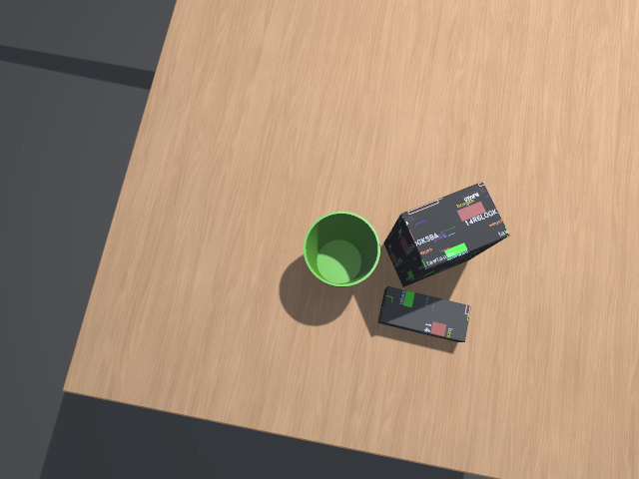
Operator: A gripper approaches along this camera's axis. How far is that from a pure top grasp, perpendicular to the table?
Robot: 13°.
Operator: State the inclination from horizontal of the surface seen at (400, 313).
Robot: 0°.
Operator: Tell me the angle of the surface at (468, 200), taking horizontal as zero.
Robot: 0°.
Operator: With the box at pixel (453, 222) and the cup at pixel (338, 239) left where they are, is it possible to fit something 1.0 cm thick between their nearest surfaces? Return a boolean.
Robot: True
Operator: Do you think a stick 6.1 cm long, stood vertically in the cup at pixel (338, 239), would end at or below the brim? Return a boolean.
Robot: True
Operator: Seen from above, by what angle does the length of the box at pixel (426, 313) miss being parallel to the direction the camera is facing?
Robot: 76°.
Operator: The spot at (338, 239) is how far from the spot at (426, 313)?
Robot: 15.4 cm.
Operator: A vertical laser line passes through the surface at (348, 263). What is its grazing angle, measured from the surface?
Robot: 90°.
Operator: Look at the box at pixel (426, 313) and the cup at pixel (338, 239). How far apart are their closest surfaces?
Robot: 3.4 cm.
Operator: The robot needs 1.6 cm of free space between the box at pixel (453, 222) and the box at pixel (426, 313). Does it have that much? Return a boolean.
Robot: False
